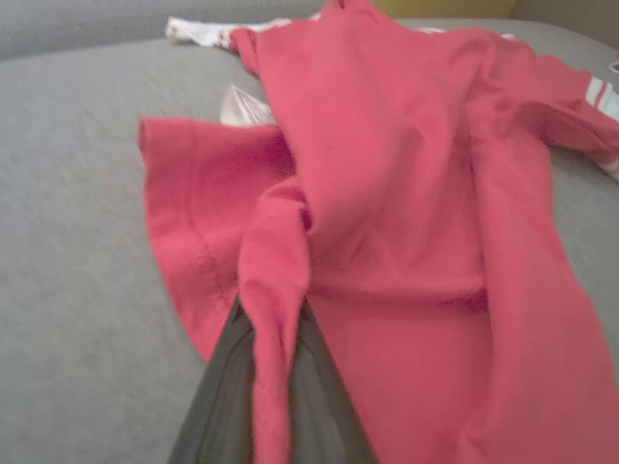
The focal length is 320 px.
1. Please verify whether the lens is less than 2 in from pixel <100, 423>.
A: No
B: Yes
A
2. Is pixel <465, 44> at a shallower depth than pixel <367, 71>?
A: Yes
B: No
B
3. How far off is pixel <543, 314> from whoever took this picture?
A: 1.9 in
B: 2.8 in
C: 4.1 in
C
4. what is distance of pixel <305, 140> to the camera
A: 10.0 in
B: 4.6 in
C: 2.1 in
B
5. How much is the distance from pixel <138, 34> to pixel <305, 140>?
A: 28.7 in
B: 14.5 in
B
